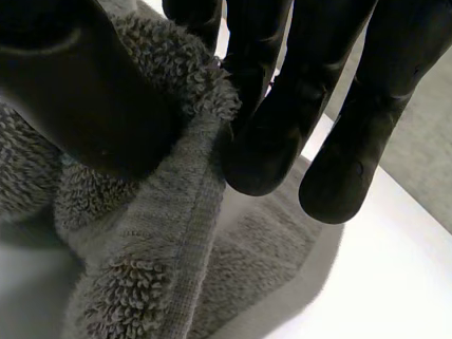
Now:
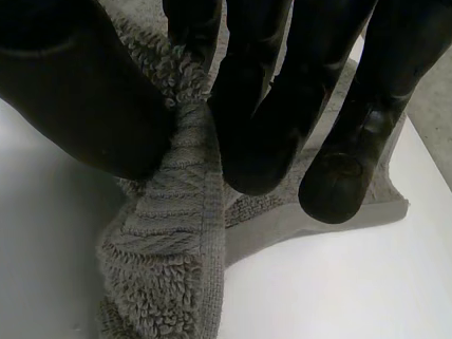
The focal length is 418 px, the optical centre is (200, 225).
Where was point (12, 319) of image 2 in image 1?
out of view
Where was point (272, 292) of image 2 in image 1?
out of view
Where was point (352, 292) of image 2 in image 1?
out of view
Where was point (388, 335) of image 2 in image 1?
out of view
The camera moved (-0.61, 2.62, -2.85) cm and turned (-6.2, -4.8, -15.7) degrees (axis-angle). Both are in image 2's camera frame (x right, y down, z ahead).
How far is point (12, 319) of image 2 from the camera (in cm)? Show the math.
Same point in image 1: out of view, so can't triangulate
Estimated depth ~ 14.0 cm
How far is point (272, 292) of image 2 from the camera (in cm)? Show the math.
Same point in image 1: out of view, so can't triangulate
Estimated depth ~ 23.3 cm
